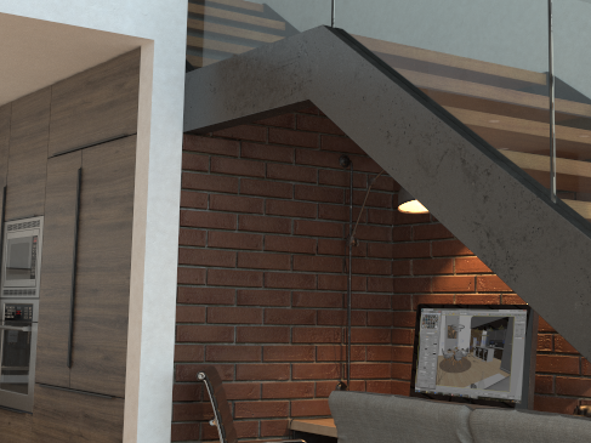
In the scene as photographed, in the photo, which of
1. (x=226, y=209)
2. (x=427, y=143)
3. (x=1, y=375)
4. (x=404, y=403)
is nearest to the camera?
(x=404, y=403)

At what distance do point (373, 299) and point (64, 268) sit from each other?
152 centimetres

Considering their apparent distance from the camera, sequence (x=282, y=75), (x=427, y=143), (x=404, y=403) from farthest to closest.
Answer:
1. (x=282, y=75)
2. (x=427, y=143)
3. (x=404, y=403)

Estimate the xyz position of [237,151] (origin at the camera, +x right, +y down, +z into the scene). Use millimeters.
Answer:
(-266, -322, 4896)

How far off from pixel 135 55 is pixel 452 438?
2.54 m

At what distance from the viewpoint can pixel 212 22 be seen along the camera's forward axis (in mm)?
4675

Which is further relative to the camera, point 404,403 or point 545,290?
point 404,403

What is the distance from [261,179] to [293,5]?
105 centimetres

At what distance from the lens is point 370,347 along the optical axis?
5269 millimetres

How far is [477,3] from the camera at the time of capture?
3298 mm

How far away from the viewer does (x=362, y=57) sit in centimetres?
369

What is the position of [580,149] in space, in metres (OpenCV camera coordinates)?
(0.78, -0.20, 2.93)

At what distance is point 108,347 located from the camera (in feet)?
15.9

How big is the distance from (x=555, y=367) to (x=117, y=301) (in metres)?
1.90

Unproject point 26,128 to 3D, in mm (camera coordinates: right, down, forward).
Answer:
(-1489, -517, 5919)

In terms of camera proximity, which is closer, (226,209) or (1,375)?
(226,209)

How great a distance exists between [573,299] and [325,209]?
238cm

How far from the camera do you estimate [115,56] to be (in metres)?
5.01

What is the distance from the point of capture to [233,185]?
4.88 meters

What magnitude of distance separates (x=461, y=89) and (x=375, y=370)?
7.37ft

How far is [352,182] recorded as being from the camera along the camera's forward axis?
518 cm

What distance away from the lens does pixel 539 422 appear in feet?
8.99

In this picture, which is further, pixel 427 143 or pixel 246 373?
pixel 246 373
